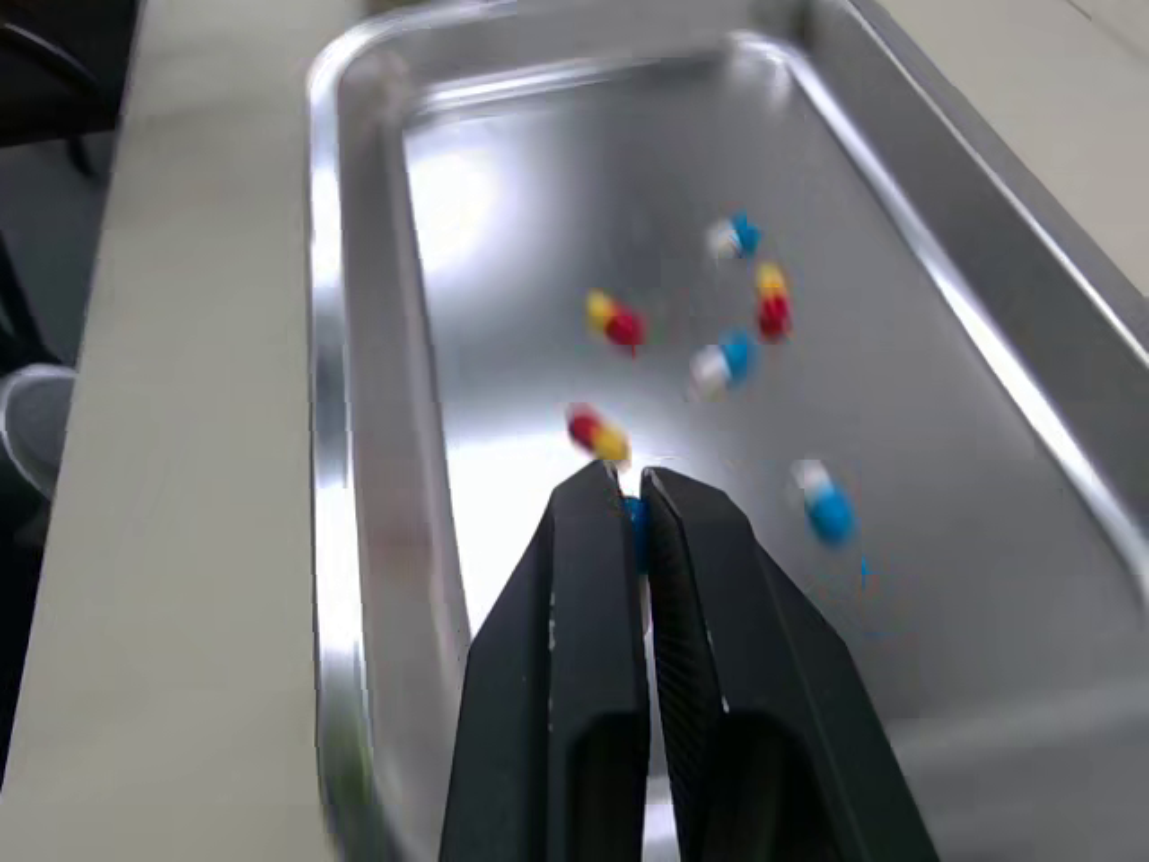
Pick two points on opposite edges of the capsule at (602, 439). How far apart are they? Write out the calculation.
Physical span ≈ 2.1 cm
Opposite edges: (568, 414), (629, 459)
Span in pixels = √((629 - 568)² + (459 - 414)²) = 76 px
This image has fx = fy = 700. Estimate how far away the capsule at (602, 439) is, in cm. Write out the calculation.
Distance from the camera = focal length × physical span / span in pixels = 700 × 2.1 / 76 = 19.3 cm
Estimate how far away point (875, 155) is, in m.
0.24
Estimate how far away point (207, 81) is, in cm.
29.1
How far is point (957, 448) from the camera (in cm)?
18.4
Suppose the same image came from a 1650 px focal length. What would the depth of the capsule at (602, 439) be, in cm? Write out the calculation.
Distance from the camera = focal length × physical span / span in pixels = 1650 × 2.1 / 76 = 45.6 cm
